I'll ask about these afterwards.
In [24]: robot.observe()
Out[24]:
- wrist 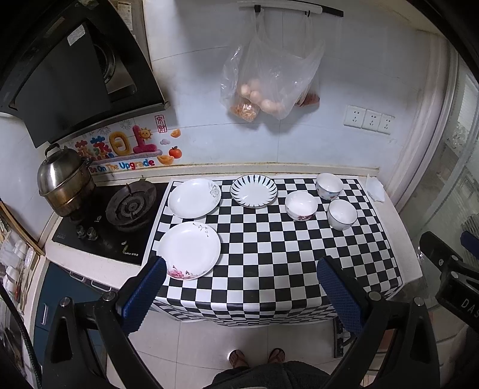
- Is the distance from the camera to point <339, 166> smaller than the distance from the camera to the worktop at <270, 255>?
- no
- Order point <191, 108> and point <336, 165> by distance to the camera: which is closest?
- point <191, 108>
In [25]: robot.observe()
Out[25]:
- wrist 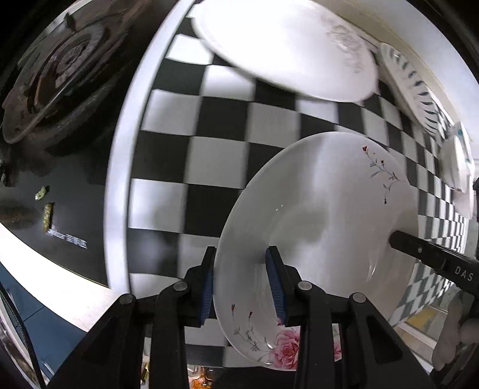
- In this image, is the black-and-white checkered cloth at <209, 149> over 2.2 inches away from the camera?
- yes
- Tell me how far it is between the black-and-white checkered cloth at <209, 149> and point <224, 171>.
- approximately 0.7 inches
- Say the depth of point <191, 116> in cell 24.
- approximately 23.5 inches
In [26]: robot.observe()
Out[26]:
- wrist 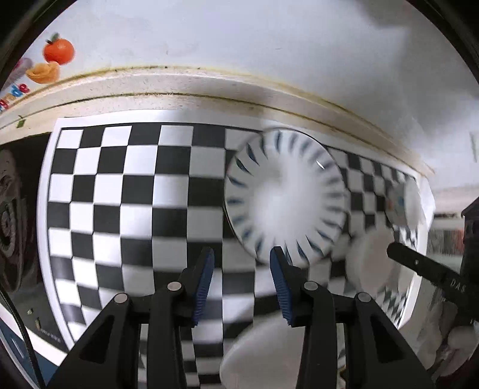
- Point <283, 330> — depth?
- approximately 8.2 inches
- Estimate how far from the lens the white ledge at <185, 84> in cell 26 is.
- approximately 8.5 inches
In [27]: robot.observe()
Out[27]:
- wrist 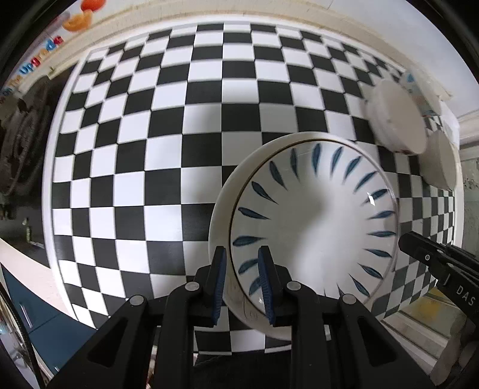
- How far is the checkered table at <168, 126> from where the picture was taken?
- approximately 6.9 inches
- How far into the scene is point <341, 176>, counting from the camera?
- approximately 6.2 inches
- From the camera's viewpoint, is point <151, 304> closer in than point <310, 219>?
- yes
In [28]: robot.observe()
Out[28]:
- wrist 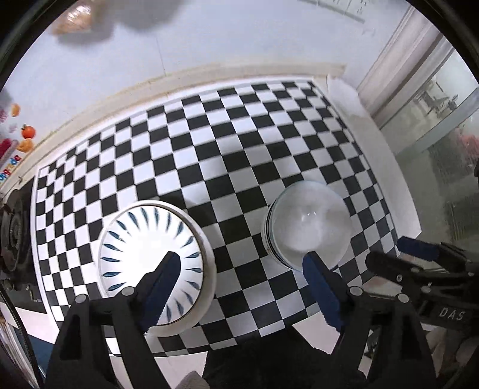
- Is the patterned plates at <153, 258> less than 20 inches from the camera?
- yes
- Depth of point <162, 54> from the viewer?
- approximately 10.4 inches
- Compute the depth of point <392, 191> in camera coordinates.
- approximately 13.5 inches
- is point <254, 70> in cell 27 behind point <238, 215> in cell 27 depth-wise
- yes
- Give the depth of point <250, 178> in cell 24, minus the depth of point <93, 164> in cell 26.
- 20.2 inches
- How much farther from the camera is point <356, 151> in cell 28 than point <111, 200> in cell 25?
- 9.9 inches
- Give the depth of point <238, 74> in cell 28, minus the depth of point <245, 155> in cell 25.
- 10.3 inches
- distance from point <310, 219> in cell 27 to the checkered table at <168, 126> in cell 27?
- approximately 6.9 inches
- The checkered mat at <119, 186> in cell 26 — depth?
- approximately 7.8 inches
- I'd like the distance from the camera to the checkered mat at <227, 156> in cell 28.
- approximately 12.7 inches
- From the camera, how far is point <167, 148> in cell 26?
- approximately 8.6 inches
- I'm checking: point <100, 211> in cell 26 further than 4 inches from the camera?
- yes
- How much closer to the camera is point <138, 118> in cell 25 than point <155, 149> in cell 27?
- 2.6 inches
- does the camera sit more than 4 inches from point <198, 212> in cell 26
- yes
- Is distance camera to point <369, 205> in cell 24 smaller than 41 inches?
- yes
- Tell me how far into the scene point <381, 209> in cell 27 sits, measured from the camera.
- approximately 6.4 inches
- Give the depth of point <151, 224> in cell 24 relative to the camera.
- approximately 22.6 inches
